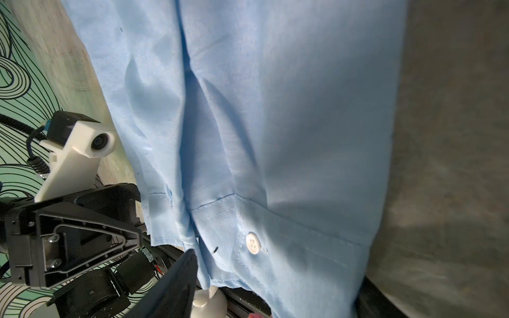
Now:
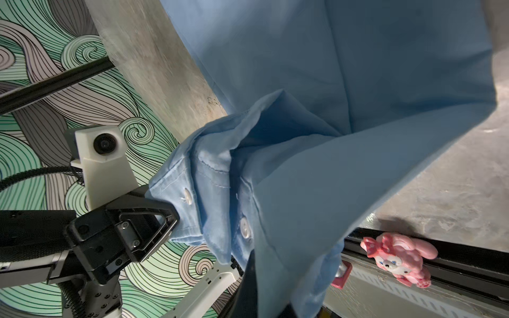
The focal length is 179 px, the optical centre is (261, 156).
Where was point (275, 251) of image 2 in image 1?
moved
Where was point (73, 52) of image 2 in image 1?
out of view
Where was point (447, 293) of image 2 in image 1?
out of view
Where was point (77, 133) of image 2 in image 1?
moved
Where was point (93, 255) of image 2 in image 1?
moved
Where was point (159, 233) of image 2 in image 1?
moved
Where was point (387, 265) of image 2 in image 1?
out of view
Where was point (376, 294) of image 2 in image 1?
out of view
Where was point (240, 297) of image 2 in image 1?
on the gripper
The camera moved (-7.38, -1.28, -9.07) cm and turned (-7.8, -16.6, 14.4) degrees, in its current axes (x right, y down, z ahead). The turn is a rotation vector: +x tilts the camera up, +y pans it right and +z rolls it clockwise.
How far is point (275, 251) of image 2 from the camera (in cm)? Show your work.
Same point in image 1: it moved, so can't triangulate
Depth ≈ 7.2 cm
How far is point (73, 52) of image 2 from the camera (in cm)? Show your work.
Same point in image 1: out of view, so can't triangulate
Depth ≈ 59.2 cm
